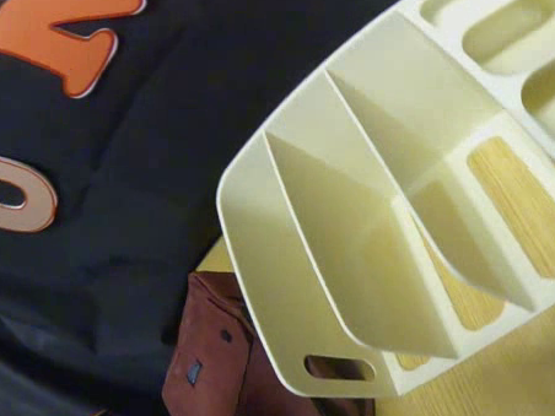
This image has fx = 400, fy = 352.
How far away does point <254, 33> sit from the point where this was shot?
494 millimeters
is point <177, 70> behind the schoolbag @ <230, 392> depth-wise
yes
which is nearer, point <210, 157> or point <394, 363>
point <394, 363>
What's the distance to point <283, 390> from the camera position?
366 millimeters
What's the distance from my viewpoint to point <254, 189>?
403 millimeters
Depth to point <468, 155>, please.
362 millimeters
